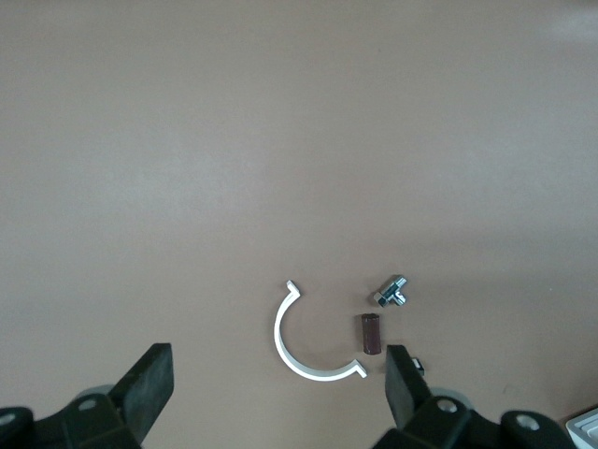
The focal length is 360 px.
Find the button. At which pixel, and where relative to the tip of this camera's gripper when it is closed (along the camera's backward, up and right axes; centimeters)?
[371, 334], offset (-42.0, -10.9, 12.3)

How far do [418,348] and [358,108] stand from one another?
40.8cm

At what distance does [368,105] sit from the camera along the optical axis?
22.84 inches

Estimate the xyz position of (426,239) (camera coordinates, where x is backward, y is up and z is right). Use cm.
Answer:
(-59.4, -1.9, 20.5)

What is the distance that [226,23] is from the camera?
1.882 feet

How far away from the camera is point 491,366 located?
0.607 metres

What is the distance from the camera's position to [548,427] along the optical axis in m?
0.094

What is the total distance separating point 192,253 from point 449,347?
0.459 meters

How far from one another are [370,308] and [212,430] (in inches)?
13.53

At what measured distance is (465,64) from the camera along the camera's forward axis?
0.574 metres

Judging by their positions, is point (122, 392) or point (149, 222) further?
point (149, 222)

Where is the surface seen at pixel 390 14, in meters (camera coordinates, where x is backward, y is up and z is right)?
(-0.570, 0.340, 0.140)

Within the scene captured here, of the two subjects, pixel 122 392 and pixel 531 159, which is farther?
pixel 531 159

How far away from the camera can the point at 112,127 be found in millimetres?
586

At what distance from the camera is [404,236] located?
1.949 feet

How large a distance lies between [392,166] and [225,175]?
272 millimetres

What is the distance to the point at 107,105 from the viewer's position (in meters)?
0.583

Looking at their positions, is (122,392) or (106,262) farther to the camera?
(106,262)
